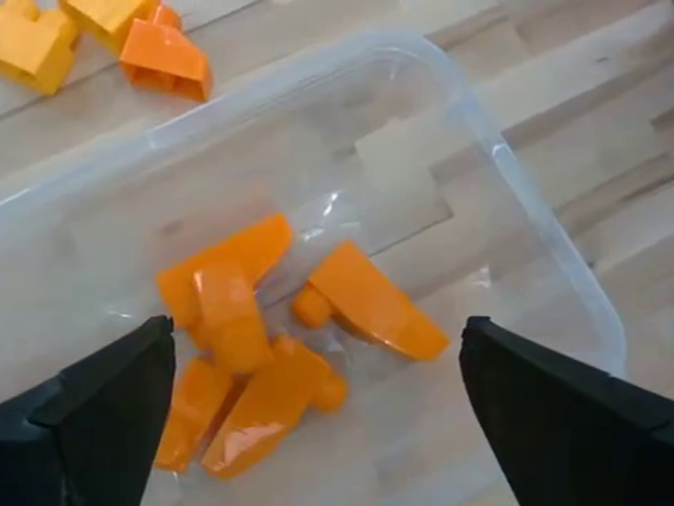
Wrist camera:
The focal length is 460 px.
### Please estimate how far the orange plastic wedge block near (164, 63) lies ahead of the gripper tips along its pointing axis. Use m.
0.259

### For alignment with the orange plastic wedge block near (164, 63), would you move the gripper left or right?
left

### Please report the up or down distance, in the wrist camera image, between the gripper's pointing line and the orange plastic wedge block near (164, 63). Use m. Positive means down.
-0.075

